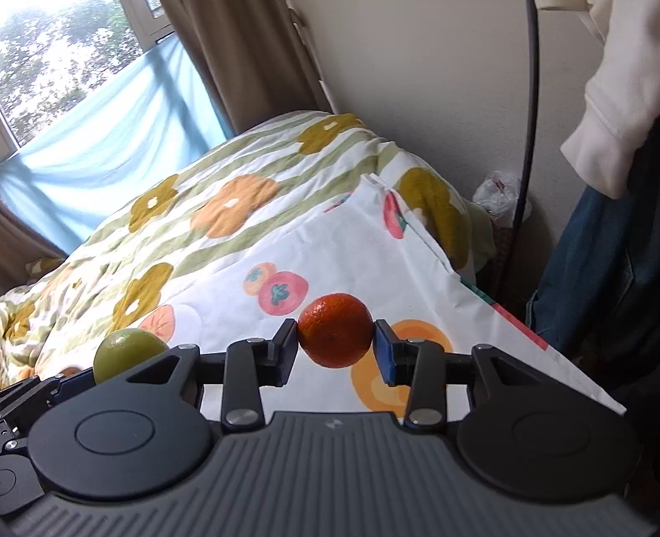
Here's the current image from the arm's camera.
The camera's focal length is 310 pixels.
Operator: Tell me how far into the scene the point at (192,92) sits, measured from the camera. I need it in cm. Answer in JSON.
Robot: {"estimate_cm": 125.6}
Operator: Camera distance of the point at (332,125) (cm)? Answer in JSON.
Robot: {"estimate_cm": 96.4}
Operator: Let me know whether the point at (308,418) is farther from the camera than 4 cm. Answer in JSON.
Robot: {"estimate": true}
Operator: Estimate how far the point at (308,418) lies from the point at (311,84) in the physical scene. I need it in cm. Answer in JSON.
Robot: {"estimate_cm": 151.1}
